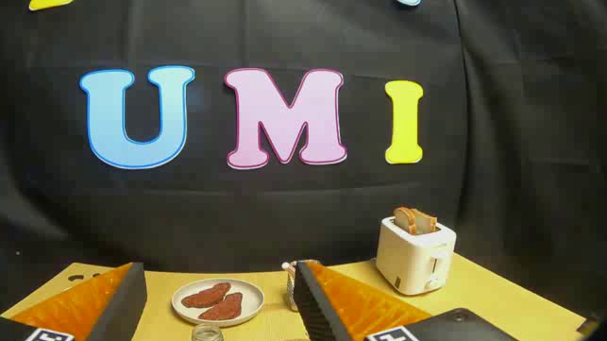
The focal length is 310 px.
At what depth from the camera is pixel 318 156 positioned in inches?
33.82

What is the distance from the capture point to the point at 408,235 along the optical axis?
649 mm

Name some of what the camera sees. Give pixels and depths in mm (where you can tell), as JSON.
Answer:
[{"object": "cup", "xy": [290, 288]}, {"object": "white plate", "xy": [185, 306], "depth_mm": 544}, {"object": "square black-and-white marker tag", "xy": [46, 340], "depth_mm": 52}, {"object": "white toaster", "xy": [416, 255], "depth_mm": 606}]

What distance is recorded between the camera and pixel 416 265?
607 millimetres

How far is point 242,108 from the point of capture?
77.2 cm

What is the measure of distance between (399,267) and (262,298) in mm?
308

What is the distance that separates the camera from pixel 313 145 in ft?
2.793

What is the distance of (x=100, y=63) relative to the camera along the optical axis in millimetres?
636

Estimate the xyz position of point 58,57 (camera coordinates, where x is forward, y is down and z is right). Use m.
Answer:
(0.588, -0.348, -0.652)

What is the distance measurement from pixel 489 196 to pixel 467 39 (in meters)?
0.719

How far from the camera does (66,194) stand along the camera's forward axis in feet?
2.086

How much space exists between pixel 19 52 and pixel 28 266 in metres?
0.748

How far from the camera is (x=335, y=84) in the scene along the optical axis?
861mm

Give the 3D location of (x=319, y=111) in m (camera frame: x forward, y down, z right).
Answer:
(0.849, -0.184, 0.048)

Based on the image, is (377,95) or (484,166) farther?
(484,166)

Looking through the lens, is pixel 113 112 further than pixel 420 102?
No

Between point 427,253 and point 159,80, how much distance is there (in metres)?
0.787
